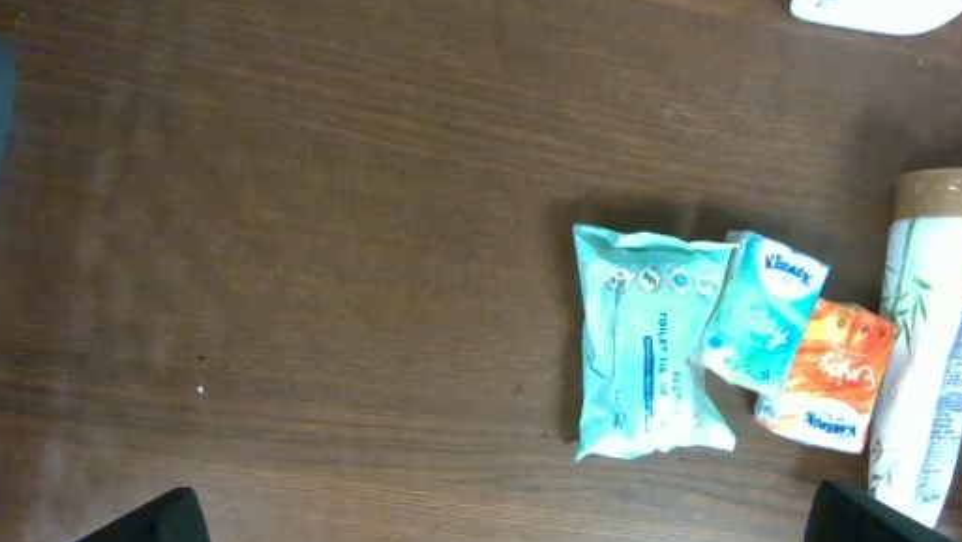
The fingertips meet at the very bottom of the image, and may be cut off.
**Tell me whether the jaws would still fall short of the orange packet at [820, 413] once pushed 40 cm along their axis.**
No.

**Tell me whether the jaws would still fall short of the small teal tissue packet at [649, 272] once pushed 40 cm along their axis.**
No.

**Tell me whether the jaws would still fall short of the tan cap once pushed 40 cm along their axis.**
No.

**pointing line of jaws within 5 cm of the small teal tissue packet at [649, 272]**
No.

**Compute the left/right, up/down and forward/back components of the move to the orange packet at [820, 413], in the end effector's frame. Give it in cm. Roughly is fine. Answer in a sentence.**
Measured from the fingertips in the gripper's frame, the orange packet at [820, 413] lies 17 cm right, 12 cm down and 20 cm forward.

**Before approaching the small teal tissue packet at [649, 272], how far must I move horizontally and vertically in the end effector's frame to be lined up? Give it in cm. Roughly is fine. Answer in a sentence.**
To line the gripper up with the small teal tissue packet at [649, 272] in its own frame, it should move 7 cm right and 5 cm down.

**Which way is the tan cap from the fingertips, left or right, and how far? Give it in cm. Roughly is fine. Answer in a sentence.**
To be in line with the tan cap, the fingertips should slide 22 cm right.

